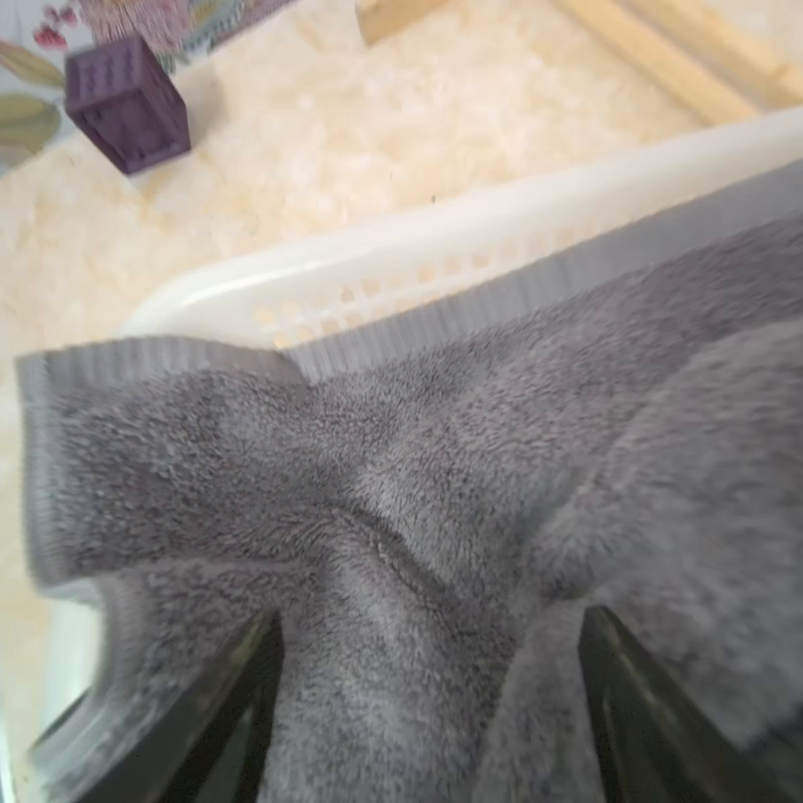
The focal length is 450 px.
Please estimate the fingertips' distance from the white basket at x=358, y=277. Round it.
About 0.11 m.
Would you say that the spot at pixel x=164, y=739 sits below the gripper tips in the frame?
Yes.
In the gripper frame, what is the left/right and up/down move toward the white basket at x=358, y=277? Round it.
0.03 m left, 0.05 m up.
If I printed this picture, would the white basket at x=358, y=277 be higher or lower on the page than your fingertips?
Higher.
